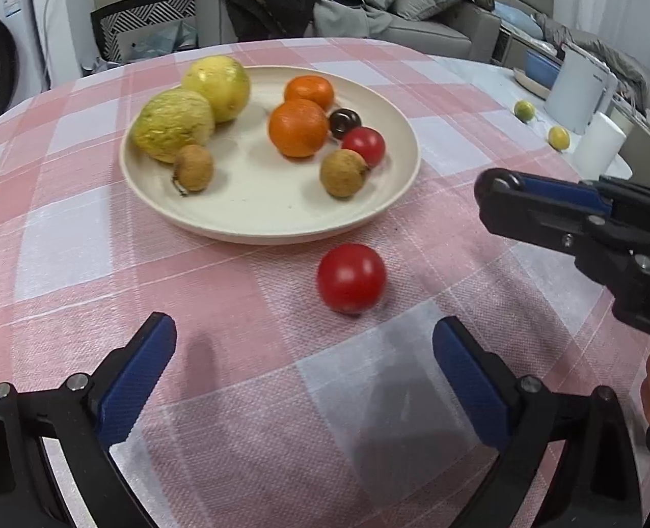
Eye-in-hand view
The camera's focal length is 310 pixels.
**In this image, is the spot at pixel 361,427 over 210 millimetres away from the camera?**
no

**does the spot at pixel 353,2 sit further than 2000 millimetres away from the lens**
no

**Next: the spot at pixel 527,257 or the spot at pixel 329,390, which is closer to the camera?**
spot at pixel 329,390

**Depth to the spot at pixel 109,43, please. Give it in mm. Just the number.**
971

